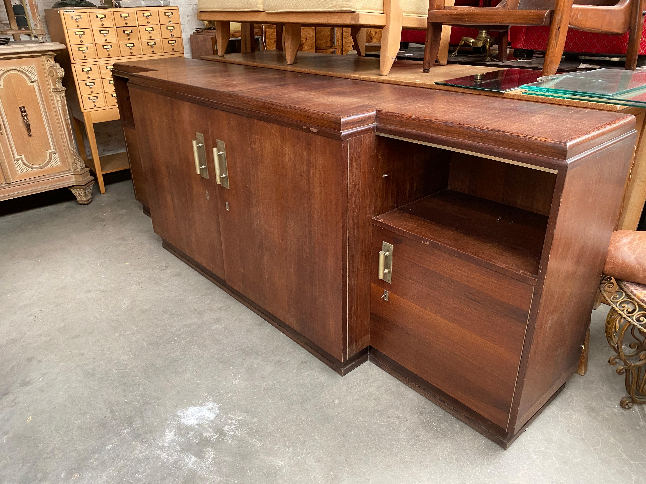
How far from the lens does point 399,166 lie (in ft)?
4.33

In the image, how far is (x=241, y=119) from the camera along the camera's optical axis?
144 centimetres

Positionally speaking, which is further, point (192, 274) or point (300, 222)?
point (192, 274)

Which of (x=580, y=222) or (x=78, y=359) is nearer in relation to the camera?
(x=580, y=222)

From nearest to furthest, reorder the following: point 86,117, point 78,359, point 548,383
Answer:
point 548,383 → point 78,359 → point 86,117

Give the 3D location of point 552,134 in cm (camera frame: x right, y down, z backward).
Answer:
(47, -22, -93)

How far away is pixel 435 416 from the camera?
130 cm

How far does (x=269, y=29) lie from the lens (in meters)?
3.73

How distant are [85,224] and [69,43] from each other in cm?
107

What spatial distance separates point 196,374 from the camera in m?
1.49

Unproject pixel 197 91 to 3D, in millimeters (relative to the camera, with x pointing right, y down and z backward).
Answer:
(-434, -519, -1588)

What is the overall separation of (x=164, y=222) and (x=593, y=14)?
6.26 ft

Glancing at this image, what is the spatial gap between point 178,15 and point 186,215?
1.85 m

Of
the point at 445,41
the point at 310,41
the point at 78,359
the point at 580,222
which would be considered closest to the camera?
the point at 580,222

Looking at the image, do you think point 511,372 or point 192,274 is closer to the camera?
point 511,372

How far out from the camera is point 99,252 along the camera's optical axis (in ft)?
7.57

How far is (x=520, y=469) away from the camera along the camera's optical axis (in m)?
1.14

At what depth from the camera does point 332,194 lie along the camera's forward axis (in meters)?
1.22

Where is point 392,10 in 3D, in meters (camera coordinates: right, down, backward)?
(0.25, -0.82, -1.63)

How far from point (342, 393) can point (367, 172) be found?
0.67 meters

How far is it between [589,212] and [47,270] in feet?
7.24

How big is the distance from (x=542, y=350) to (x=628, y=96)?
67 cm

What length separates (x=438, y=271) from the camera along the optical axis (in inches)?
46.6
